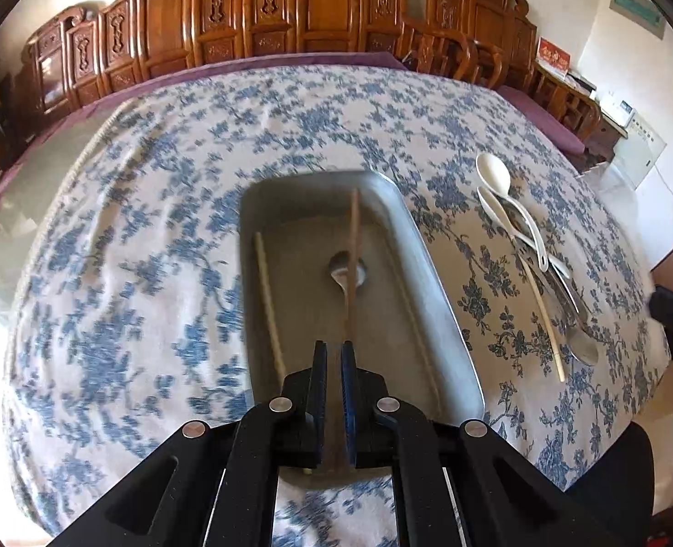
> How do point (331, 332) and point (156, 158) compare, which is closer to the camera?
point (331, 332)
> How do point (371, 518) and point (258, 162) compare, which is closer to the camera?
point (371, 518)
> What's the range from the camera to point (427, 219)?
27.0 cm
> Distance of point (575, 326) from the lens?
22.0 cm
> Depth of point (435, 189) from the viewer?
29.7 cm
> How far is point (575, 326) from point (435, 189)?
22.4 cm
